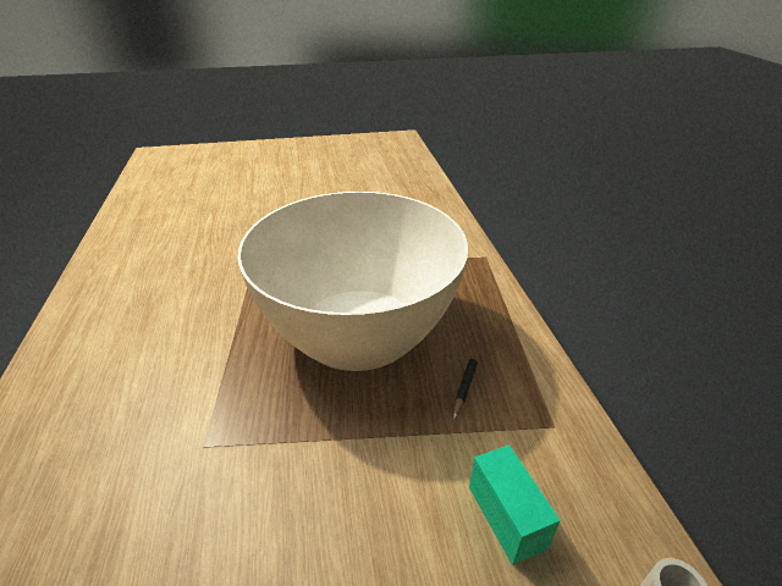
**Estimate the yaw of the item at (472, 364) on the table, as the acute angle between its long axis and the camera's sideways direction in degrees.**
69

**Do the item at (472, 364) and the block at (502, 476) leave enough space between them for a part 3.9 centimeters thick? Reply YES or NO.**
YES

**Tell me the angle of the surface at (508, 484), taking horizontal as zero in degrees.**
0

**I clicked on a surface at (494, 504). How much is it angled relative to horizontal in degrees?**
89

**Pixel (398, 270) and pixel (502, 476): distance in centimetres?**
32.9

